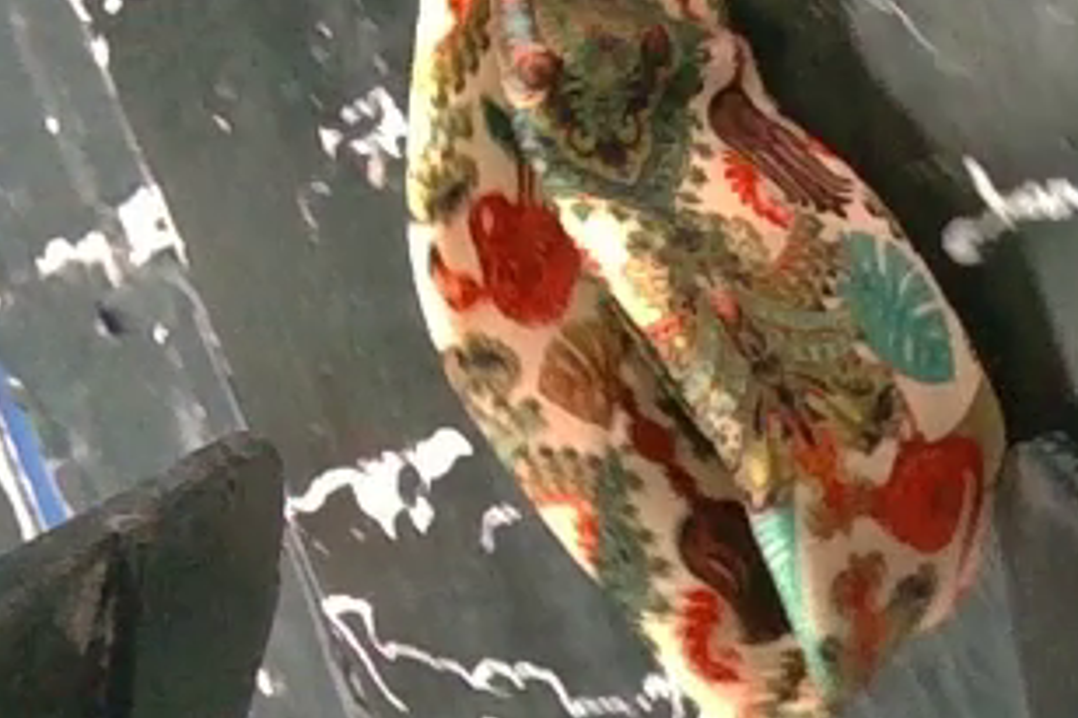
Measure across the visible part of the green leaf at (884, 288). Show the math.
Physical size ≈ 1.6 cm
Opposite edges: (849, 236), (944, 378)
Size in the image = √((944 - 849)² + (378 - 236)²) = 171 px
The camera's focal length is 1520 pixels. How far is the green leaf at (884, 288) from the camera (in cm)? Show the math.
Distance = focal length × physical size / size in the image = 1520 × 1.6 / 171 = 14.2 cm
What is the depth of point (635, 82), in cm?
13.9
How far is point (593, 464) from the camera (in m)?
0.145
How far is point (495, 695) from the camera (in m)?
0.213
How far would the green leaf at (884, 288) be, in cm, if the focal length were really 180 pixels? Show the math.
Distance = focal length × physical size / size in the image = 180 × 1.6 / 171 = 1.7 cm
